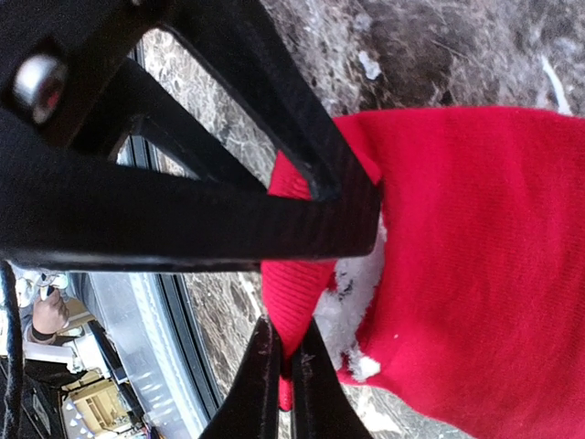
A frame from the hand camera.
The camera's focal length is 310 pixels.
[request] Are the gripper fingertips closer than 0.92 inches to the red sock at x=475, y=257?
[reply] no
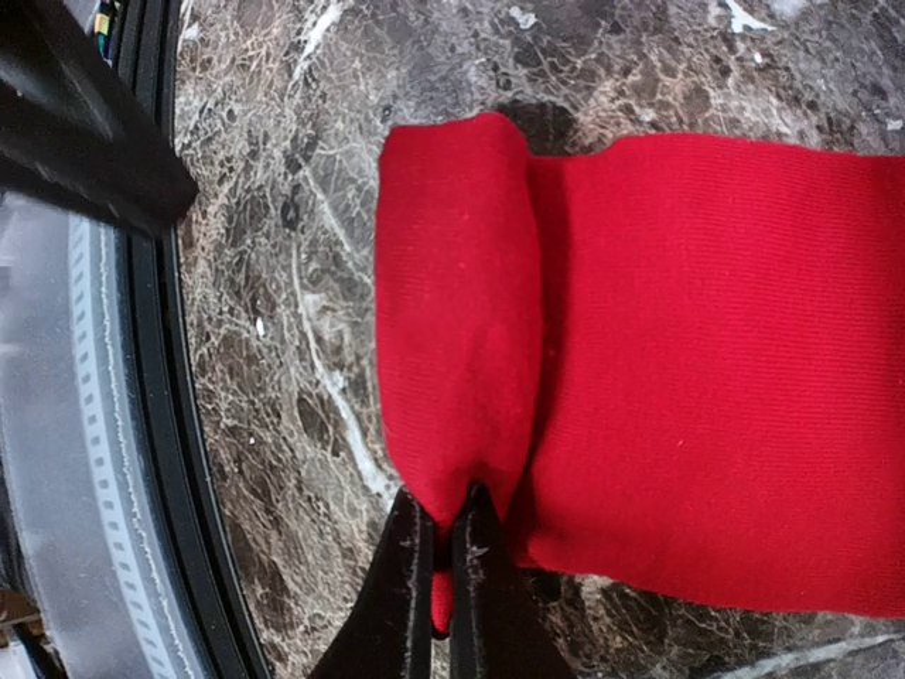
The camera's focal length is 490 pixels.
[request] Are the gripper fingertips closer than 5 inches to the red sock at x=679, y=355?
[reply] yes
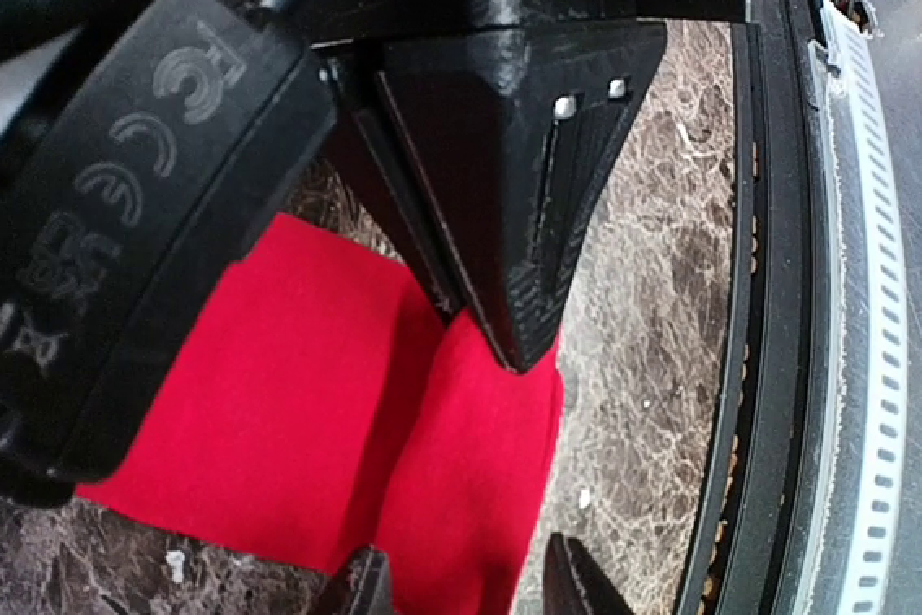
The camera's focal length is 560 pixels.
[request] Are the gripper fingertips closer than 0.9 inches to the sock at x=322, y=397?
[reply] no
